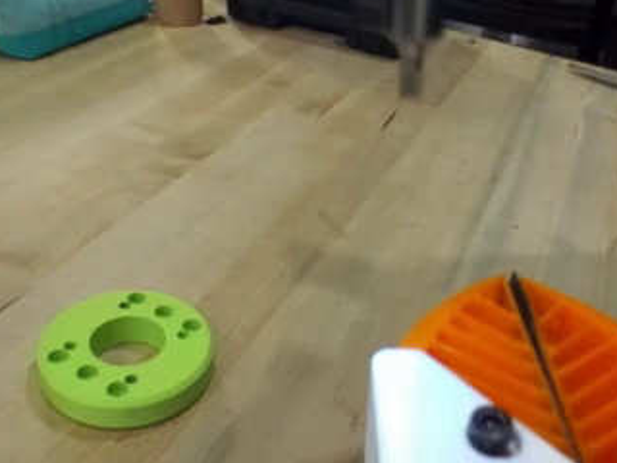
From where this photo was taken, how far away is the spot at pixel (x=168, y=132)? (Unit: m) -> That's 0.613 meters.
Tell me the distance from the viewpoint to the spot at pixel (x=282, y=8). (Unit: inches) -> It's about 33.3 inches away.
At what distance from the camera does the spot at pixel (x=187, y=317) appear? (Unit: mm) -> That's 385 millimeters.
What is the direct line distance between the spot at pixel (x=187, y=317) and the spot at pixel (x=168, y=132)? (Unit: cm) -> 26.9 centimeters or so.
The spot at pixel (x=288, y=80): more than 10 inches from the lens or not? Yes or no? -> yes
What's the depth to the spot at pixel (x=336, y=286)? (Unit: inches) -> 17.9 inches, roughly.
